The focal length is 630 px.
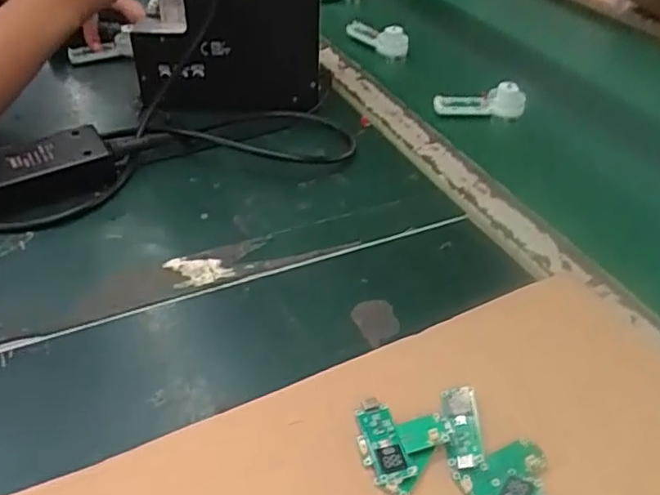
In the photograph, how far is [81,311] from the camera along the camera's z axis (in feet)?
1.35

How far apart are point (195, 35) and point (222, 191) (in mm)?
158

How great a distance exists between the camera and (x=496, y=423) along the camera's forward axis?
14.17 inches

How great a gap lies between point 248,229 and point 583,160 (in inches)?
16.05

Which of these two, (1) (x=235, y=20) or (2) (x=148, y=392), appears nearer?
(2) (x=148, y=392)

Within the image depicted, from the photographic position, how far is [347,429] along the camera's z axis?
345mm

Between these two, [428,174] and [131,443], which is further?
[428,174]

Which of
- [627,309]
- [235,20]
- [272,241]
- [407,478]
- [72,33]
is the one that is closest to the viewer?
[407,478]

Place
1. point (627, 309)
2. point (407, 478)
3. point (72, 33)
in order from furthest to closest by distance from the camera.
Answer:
point (72, 33) > point (627, 309) > point (407, 478)

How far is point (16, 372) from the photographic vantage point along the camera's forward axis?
15.11 inches

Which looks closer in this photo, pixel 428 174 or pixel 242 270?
pixel 242 270

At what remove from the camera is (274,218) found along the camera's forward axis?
502 mm

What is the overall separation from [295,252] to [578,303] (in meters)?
0.20

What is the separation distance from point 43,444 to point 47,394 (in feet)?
0.12

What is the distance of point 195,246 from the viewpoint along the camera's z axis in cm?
46.9

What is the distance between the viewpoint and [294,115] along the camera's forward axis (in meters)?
0.61

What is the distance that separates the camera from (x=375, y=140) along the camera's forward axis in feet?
1.96

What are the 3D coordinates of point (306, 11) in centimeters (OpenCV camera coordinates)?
(-2.2, -21.5, 57.4)

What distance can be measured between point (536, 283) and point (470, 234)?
73mm

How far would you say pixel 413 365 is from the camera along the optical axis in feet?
1.24

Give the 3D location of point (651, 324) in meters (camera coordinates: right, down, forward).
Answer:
(0.214, 0.051, 0.418)

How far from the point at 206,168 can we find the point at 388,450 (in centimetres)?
31.0

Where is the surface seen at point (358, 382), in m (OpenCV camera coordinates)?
(0.017, 0.079, 0.367)
